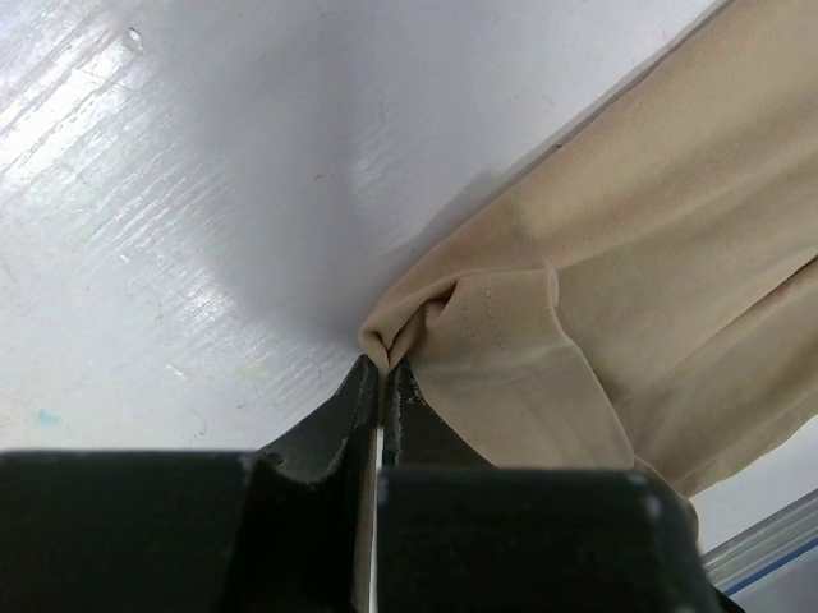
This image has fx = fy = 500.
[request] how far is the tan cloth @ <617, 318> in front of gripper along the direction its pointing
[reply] About 2.7 centimeters, forward only.
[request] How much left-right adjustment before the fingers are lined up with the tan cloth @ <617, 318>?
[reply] 7.9 centimeters to the right, roughly.
